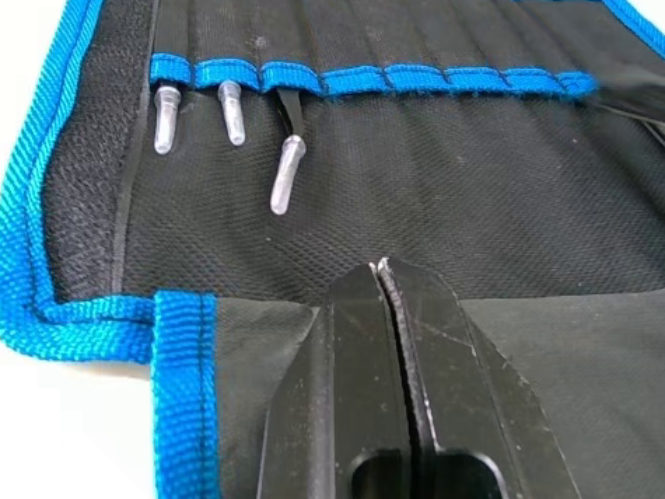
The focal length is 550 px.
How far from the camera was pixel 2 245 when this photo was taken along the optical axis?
10.3 cm

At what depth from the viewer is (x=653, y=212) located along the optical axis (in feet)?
0.454

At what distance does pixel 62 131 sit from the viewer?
124 millimetres

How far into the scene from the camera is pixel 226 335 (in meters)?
0.092

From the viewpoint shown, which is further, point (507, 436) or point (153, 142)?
point (153, 142)

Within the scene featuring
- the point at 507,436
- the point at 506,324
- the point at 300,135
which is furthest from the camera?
the point at 300,135

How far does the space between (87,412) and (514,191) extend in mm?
106

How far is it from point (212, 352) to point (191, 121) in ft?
0.222

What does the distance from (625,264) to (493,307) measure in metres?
0.039

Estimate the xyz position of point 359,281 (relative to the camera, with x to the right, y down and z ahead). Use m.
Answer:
(0.004, 0.005, 0.086)

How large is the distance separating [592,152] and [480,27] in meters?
0.067

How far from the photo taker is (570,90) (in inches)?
6.68

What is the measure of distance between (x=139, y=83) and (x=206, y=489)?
10.4cm

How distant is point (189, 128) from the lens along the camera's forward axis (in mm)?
132

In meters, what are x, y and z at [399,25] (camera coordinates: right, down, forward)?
(0.022, -0.074, 0.180)

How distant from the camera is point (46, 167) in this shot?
0.377 ft

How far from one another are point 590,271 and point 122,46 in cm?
13.4

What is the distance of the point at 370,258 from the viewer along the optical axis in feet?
0.372

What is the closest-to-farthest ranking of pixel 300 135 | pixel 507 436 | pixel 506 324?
1. pixel 507 436
2. pixel 506 324
3. pixel 300 135

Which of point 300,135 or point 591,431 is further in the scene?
point 300,135

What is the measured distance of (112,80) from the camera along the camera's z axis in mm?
140

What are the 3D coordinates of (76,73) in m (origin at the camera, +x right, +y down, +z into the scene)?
(-0.066, -0.045, 0.139)
